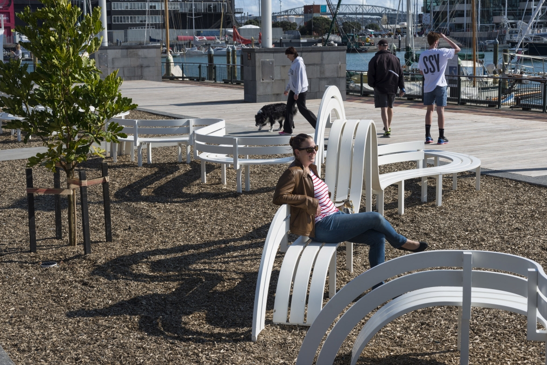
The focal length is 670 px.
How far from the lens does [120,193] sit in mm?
8937

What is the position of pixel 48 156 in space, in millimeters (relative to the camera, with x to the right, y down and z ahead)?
(-2141, -250, 6351)

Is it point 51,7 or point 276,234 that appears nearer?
point 276,234

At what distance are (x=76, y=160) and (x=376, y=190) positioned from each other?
9.81 feet

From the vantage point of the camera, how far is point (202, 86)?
94.1 ft

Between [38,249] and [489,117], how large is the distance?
12547 millimetres

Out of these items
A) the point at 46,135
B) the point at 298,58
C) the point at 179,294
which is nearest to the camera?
the point at 179,294

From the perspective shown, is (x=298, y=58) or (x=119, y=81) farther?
(x=298, y=58)

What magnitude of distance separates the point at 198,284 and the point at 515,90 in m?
17.4

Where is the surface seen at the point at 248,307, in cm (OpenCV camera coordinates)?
(-19, 95, 504)

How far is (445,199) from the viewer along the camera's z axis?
27.1 ft

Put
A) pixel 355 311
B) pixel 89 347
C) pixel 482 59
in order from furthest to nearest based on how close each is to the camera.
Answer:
pixel 482 59, pixel 89 347, pixel 355 311

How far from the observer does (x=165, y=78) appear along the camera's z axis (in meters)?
35.1

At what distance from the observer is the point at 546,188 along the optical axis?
27.7 feet

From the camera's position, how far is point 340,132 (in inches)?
236

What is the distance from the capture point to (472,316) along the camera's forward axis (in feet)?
15.6

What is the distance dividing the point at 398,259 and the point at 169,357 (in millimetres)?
1623

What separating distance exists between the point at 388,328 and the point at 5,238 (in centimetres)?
432

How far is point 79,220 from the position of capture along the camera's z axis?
7987 mm

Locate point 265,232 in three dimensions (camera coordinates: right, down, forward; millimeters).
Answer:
(-81, 533, 7089)

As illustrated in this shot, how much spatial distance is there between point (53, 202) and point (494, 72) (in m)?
33.0

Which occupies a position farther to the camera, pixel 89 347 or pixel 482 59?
pixel 482 59

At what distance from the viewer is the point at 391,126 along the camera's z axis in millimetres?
14572
